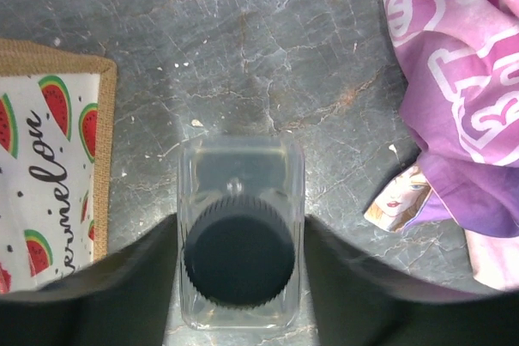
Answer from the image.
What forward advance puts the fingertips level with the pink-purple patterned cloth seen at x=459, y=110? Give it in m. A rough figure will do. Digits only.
0.09
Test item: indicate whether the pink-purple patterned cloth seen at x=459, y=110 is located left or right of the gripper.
right
